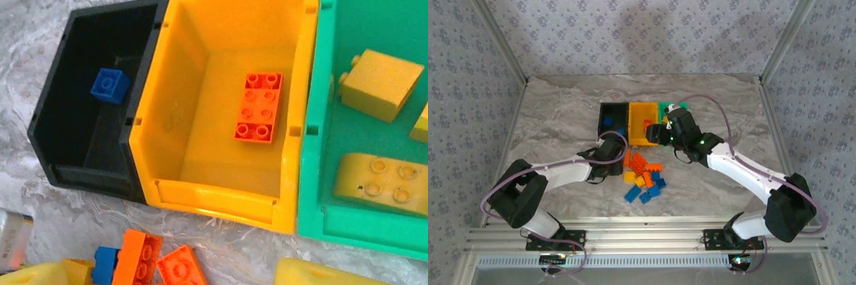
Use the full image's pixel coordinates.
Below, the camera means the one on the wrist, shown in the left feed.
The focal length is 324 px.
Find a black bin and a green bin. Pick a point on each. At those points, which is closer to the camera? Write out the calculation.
Black bin: pixel (63, 120), depth: about 33.1 cm
Green bin: pixel (323, 120), depth: about 18.7 cm
Comparison: 18.7 < 33.1
Closer to the camera: green bin
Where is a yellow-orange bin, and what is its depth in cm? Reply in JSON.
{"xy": [232, 195], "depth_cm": 23.2}
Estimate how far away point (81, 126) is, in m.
0.35
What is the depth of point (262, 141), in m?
0.26
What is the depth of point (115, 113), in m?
0.37
